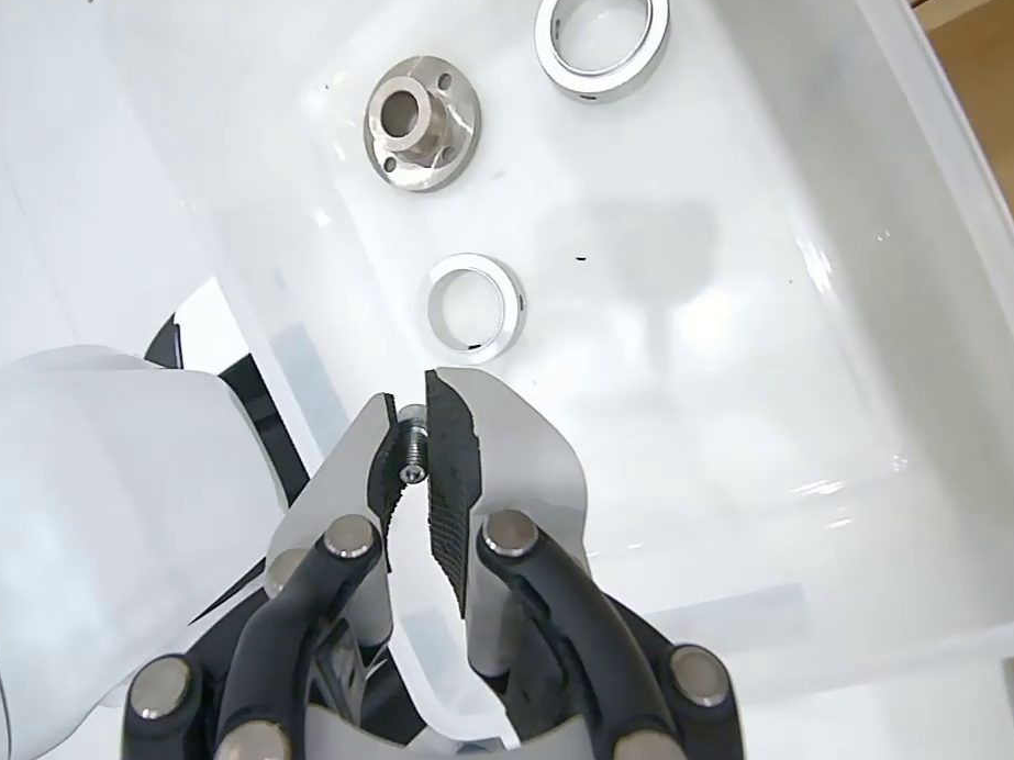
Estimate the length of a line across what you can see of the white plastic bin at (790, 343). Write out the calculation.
Real size: about 19.8 cm
Edges: (275, 395), (944, 79)
Apparent size = sqrt((944 - 275)^2 + (395 - 79)^2) = 740 px
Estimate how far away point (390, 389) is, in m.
0.281
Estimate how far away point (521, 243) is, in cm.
23.5
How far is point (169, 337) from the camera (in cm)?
85.1
